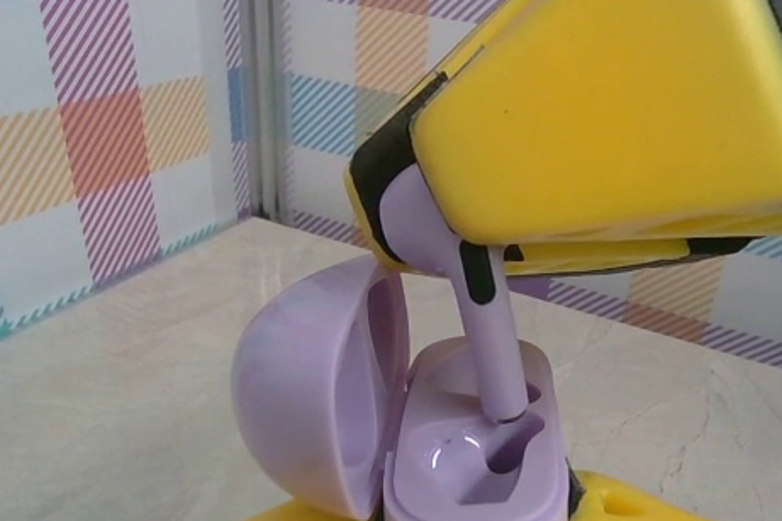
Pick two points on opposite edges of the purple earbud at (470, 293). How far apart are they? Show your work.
Actual size ≈ 3.0 cm
Edges: (404, 172), (526, 393)
Apparent size = √((526 - 404)² + (393 - 172)²) = 252 px
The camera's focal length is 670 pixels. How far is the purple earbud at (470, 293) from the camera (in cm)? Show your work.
Distance = focal length · actual size / apparent size = 670 · 3.0 / 252 = 8.0 cm
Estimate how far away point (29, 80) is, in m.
0.55
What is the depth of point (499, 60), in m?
0.07
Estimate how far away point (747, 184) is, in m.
0.06
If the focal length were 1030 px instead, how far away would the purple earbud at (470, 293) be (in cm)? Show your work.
Distance = focal length · actual size / apparent size = 1030 · 3.0 / 252 = 12.3 cm
